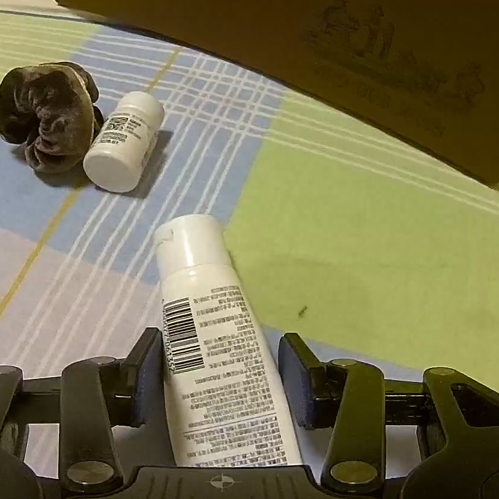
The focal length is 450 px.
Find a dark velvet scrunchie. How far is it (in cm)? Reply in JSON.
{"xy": [48, 120], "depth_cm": 18.8}
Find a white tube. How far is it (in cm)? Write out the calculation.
Location: (217, 336)
Endpoints: (164, 355), (263, 335)
Size in pixels = √((263 − 164)² + (355 − 335)²) = 101 px
Actual size ≈ 3.0 cm
Depth = focal length × actual size ÷ size in pixels = 450 × 3.0 ÷ 101 = 13.4 cm
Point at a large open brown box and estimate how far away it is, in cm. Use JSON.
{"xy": [313, 12], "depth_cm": 20.4}
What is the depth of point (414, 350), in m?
0.171
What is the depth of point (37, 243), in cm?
19.5
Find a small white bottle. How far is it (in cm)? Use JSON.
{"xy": [127, 143], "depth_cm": 19.5}
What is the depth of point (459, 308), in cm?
18.1
